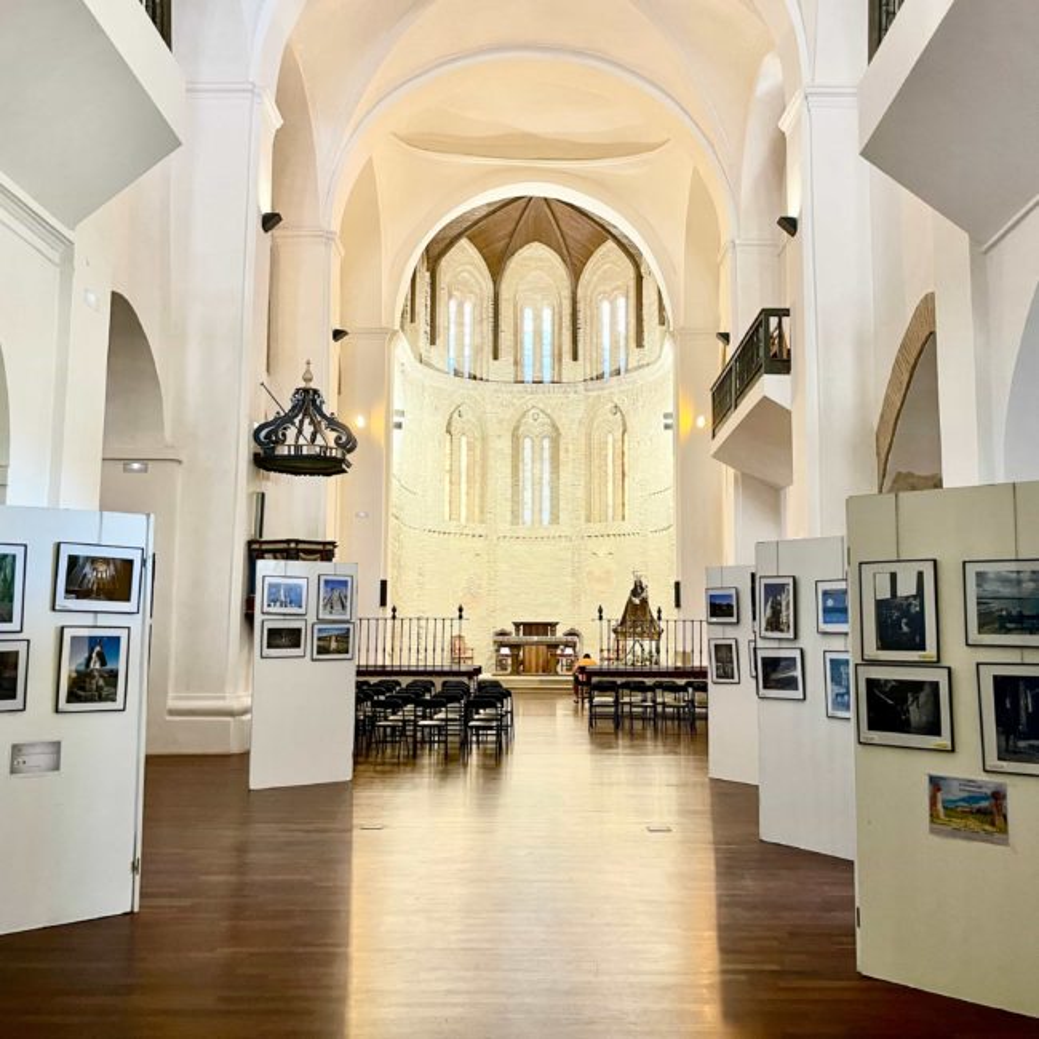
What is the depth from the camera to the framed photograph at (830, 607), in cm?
705.1
